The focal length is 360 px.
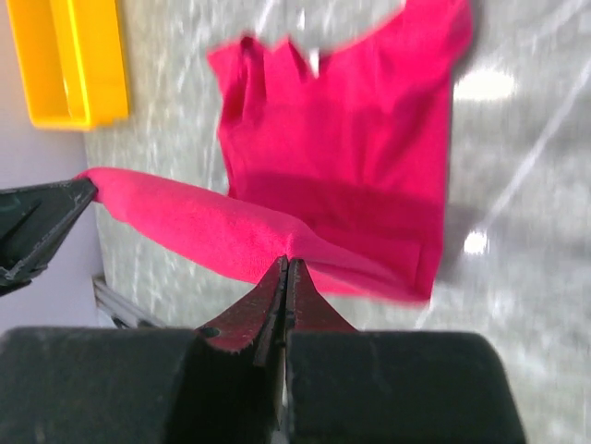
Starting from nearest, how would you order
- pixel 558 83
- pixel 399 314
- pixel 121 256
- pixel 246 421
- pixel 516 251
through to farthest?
pixel 246 421 → pixel 558 83 → pixel 516 251 → pixel 399 314 → pixel 121 256

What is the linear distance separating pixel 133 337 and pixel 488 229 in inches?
10.19

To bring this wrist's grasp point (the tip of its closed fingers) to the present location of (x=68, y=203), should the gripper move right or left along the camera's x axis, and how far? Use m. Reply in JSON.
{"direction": "left", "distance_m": 0.166}

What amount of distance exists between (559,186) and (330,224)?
0.17m

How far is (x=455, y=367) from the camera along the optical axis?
0.03m

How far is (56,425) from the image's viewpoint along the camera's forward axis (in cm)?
2.9

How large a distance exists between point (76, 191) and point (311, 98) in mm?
195

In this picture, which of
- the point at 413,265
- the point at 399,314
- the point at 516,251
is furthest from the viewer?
the point at 399,314

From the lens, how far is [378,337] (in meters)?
0.03

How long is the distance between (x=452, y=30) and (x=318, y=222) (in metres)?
0.17

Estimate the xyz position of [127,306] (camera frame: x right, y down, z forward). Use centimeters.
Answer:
(-32.4, 16.0, 66.9)

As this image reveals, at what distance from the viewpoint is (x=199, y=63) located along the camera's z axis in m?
0.40

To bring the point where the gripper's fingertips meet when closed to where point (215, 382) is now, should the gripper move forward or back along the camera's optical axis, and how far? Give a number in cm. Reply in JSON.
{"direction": "back", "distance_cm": 10.6}

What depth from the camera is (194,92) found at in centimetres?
41.9

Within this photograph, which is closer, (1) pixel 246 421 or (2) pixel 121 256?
(1) pixel 246 421

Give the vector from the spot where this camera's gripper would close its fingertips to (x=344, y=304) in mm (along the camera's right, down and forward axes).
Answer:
(45, 62, 195)

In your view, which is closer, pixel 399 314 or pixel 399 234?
pixel 399 234

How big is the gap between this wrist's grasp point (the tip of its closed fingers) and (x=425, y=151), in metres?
0.16

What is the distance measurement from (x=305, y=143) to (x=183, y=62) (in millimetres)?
211

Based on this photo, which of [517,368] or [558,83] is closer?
[558,83]

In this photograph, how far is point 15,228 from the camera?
0.25m

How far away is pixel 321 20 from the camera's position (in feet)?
0.97

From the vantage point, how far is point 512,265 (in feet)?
0.80

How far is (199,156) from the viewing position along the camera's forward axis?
43.9 centimetres

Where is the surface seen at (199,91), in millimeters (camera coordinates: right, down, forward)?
(-117, -147, 412)

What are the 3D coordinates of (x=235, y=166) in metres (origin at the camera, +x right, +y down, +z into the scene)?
(-0.069, -0.055, 0.377)

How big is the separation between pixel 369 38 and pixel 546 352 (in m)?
0.25
